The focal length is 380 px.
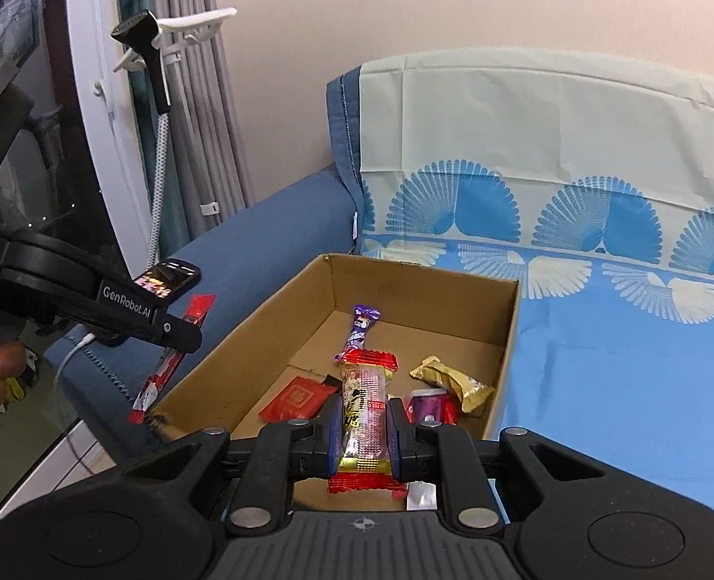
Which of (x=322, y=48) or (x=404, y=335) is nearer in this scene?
(x=404, y=335)

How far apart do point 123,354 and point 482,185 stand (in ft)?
2.14

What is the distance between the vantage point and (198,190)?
36.25 inches

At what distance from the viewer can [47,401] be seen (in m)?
1.01

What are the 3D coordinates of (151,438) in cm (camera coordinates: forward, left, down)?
(34.4, 21.8, 15.2)

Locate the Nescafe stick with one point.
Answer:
[170,353]

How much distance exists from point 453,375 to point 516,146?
0.48 m

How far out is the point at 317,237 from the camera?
66.7cm

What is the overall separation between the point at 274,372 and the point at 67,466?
3.109 ft

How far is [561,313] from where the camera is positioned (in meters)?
0.56

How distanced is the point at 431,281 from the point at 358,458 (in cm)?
39.3

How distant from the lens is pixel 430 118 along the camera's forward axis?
693mm

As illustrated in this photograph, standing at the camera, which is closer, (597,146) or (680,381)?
(680,381)

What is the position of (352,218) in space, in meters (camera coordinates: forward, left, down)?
(0.774, 0.010, -0.144)

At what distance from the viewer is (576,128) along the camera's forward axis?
58.4cm

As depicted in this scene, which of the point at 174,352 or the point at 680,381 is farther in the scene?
the point at 680,381

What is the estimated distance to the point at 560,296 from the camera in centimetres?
60.4

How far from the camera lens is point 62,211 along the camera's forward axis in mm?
1091
